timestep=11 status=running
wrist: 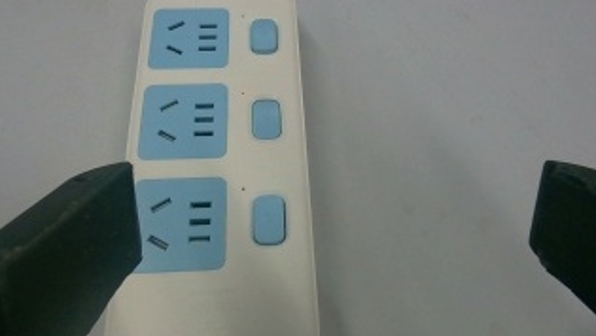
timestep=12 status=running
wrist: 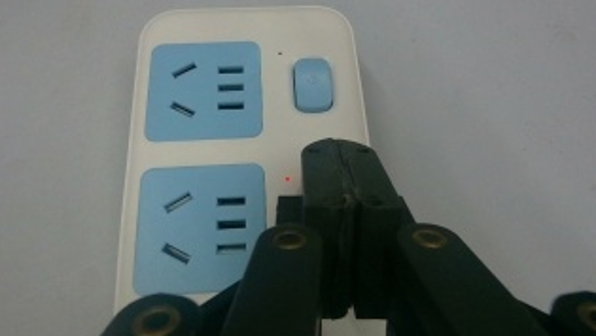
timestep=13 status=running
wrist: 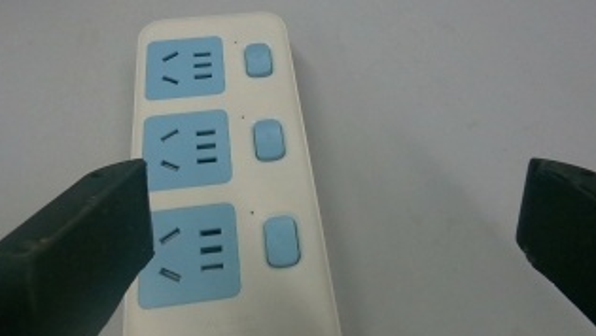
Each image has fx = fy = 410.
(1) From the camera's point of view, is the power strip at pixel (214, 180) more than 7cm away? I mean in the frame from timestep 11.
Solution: yes
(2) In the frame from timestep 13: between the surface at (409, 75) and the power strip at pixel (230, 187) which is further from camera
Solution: the surface at (409, 75)
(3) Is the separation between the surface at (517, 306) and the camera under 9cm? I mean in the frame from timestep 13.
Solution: no
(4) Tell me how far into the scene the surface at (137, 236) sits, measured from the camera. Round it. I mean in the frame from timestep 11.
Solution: 9cm
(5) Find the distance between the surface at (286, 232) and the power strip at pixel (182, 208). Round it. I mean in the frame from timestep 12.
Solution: 5cm
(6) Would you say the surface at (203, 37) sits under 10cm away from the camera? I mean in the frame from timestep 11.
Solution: no
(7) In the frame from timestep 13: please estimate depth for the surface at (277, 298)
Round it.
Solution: 14cm
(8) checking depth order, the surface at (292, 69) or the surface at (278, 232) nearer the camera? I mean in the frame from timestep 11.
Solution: the surface at (278, 232)
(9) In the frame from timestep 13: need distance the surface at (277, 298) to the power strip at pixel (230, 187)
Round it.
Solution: 4cm
